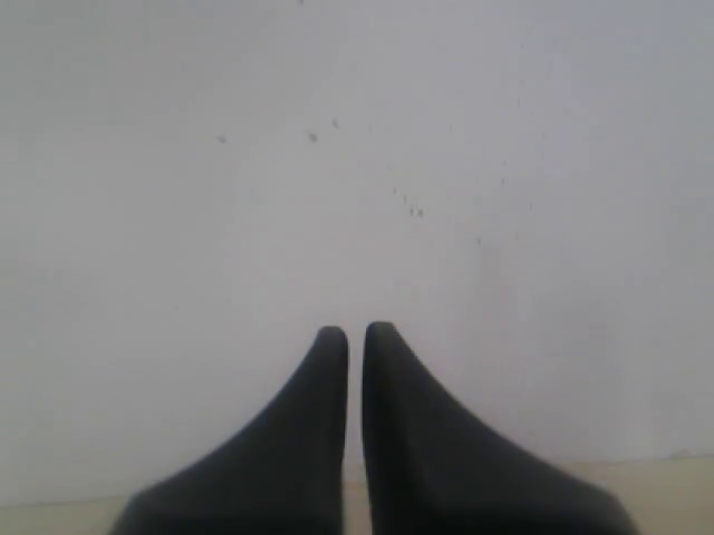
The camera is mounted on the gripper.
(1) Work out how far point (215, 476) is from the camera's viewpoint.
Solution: 61 millimetres
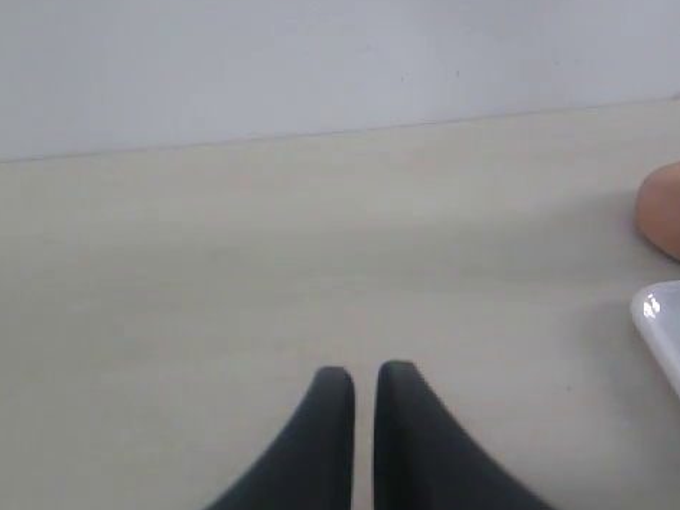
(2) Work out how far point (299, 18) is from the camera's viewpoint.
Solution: 624 millimetres
